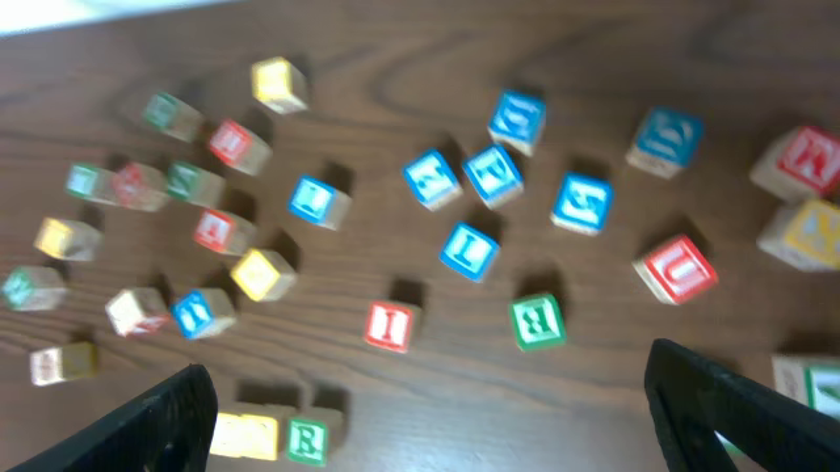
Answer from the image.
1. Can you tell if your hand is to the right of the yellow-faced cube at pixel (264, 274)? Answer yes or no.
yes
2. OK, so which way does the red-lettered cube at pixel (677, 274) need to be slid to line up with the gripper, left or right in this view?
left
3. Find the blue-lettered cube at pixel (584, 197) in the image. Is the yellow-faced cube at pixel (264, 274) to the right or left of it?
left
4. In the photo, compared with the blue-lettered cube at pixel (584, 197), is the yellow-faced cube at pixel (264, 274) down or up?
down
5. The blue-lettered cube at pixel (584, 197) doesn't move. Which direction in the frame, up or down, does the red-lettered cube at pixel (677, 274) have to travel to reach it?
up
